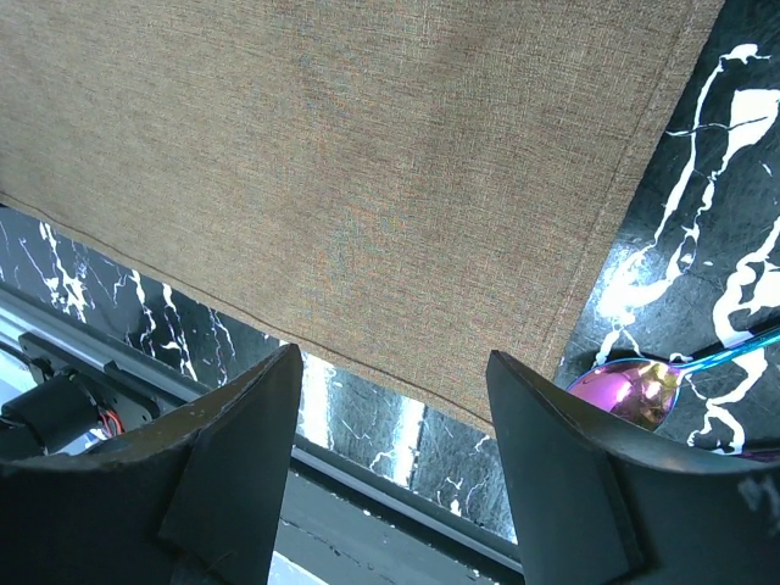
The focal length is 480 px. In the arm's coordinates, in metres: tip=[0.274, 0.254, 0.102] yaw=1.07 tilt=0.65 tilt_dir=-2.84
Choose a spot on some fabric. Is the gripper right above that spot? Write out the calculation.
Fabric: at (394, 183)
Where the gripper would land: (485, 266)
Offset right in the image ≈ -0.046 m
Offset up in the image ≈ 0.034 m
Image right, in the arm's axes = (cos(yaw), sin(yaw)) = (cos(1.07), sin(1.07)) = (0.480, 0.877)
Image up, in the arm's axes = (-sin(yaw), cos(yaw)) = (-0.877, 0.480)
Move = offset right * image right + offset up * image up = -0.046 * (0.480, 0.877) + 0.034 * (-0.877, 0.480) = (-0.052, -0.024) m
Target = tip + move = (0.274, 0.254) + (-0.052, -0.024) = (0.222, 0.230) m
Distance to move = sqrt((-0.052)^2 + (-0.024)^2) = 0.057 m
Lined up (within 0.02 m)? 0.057 >= 0.02, so no
